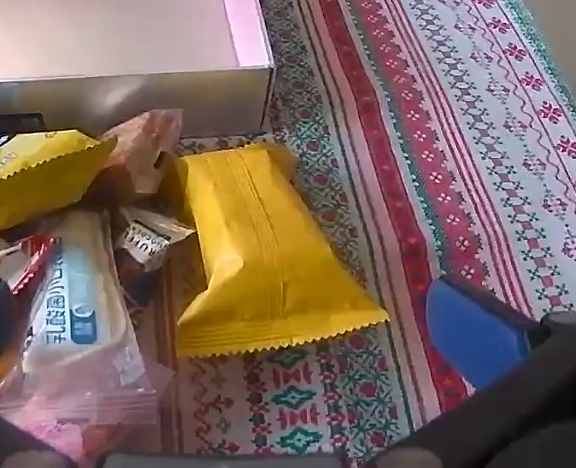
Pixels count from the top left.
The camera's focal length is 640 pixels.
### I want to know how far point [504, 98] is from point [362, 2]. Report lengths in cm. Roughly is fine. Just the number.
12

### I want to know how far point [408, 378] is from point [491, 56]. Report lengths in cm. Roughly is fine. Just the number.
24

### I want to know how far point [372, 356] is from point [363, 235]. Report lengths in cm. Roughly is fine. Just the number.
6

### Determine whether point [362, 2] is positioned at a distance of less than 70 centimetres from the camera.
Yep.

